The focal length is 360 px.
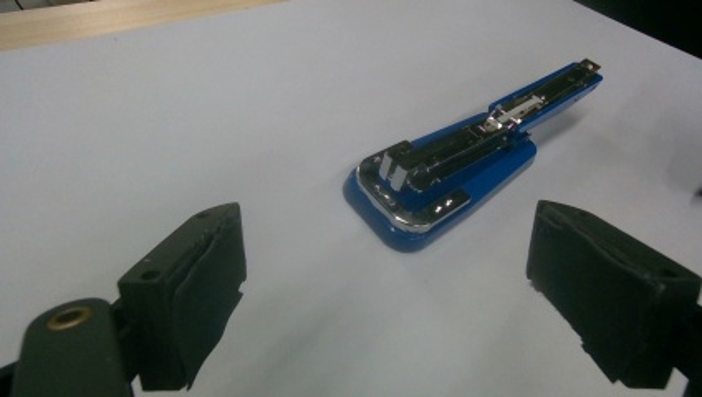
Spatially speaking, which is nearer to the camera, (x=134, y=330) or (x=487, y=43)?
(x=134, y=330)

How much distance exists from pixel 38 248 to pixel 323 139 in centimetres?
15.2

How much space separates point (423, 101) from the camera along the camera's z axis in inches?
10.65

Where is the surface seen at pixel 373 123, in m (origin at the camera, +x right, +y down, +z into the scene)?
(0.015, -0.052, 0.246)

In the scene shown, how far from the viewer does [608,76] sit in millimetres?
343

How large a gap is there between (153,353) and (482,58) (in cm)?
34.1

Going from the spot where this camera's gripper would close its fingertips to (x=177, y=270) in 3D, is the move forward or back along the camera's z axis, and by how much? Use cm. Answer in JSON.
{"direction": "back", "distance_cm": 4.7}

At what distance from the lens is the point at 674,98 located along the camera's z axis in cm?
33.7

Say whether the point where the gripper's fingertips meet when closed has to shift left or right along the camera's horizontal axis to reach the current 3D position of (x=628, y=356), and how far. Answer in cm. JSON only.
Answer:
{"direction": "right", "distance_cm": 4.2}

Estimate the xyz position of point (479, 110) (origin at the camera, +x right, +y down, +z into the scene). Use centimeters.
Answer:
(9.8, -6.8, 27.5)

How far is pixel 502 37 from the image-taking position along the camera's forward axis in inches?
14.18

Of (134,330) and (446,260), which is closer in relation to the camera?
(134,330)

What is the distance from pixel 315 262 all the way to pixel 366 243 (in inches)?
1.13

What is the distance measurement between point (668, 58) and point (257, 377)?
511 millimetres

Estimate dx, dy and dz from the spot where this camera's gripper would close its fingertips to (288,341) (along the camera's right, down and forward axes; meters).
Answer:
(-0.036, 0.052, 0.036)

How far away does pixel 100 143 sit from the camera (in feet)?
0.65

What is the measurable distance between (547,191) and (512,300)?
90 millimetres

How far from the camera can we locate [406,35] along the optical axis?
331mm

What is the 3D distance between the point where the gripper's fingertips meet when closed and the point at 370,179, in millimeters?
78

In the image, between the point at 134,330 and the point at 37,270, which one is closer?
the point at 134,330

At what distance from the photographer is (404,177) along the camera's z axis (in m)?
0.17

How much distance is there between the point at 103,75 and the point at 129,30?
58 millimetres

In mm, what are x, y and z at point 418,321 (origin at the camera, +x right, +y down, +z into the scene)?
(30, 56, 164)

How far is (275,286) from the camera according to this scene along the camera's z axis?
0.16 m

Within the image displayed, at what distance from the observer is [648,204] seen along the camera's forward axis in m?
0.24

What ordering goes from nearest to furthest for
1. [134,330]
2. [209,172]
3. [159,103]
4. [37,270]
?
[134,330] → [37,270] → [209,172] → [159,103]

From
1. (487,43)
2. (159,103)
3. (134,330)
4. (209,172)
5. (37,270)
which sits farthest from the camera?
(487,43)
